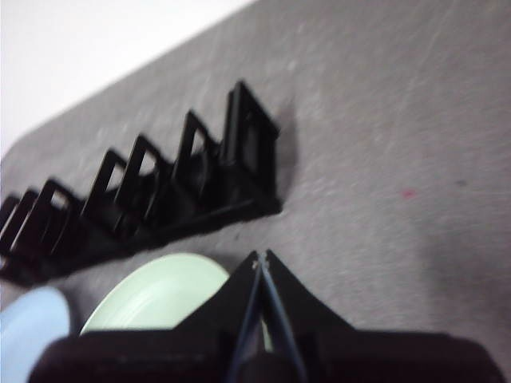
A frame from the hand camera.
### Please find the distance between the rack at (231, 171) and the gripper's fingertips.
17.0 centimetres

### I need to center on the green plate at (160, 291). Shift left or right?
left

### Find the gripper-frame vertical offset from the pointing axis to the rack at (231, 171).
down 2.1 centimetres

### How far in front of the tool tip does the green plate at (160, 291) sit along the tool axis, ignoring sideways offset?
17.6 centimetres

